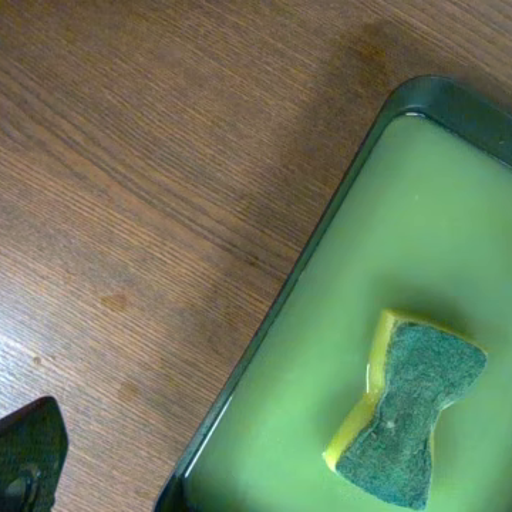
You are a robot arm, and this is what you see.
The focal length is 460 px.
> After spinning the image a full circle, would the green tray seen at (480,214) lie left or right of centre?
Right
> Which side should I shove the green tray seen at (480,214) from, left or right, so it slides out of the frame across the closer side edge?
Left
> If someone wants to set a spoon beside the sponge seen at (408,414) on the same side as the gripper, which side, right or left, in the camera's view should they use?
Left
